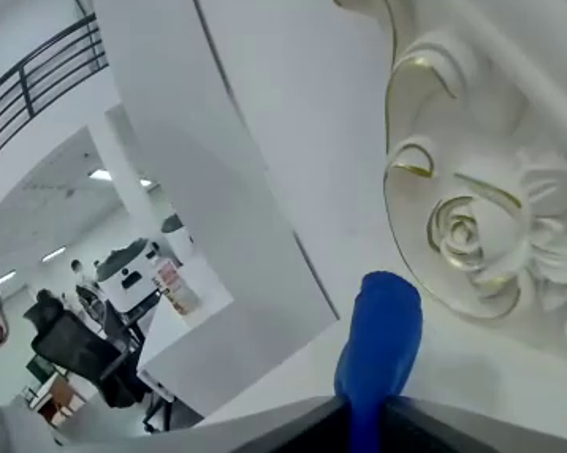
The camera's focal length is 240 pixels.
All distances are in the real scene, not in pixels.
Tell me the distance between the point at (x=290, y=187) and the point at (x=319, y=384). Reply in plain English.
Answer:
About 41.3 centimetres, straight-line.
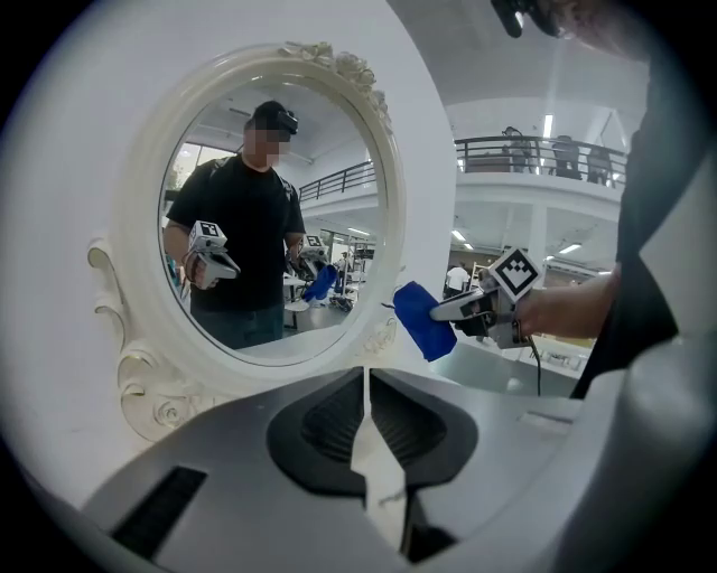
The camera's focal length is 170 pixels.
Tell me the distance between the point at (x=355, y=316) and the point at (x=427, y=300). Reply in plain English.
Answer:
About 20.2 centimetres, straight-line.
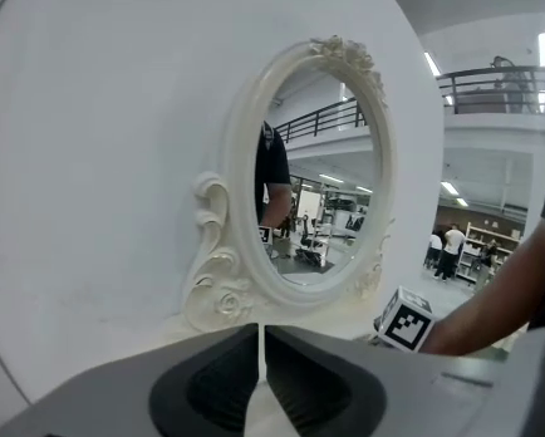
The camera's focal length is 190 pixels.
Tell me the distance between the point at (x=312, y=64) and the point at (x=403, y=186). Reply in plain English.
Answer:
About 53.4 centimetres, straight-line.
